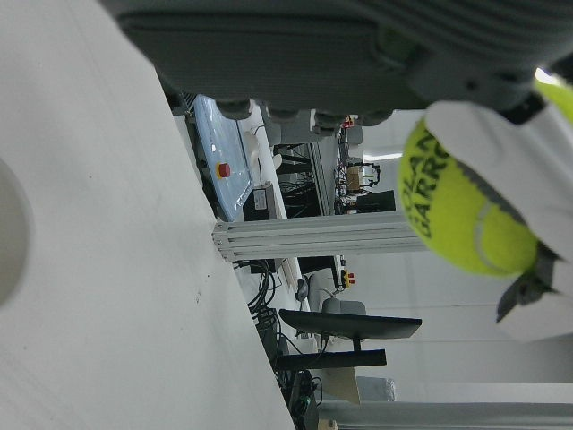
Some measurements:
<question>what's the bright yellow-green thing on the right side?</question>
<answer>a tennis ball</answer>
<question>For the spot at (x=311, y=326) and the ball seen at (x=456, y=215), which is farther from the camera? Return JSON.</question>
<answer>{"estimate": "spot at (x=311, y=326)"}</answer>
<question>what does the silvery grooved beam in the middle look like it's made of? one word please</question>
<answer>metal</answer>
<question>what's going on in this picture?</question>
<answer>a robot gripper is up close to the camera above a white surface, with a lab-like room full of equipment and cables behind it.</answer>
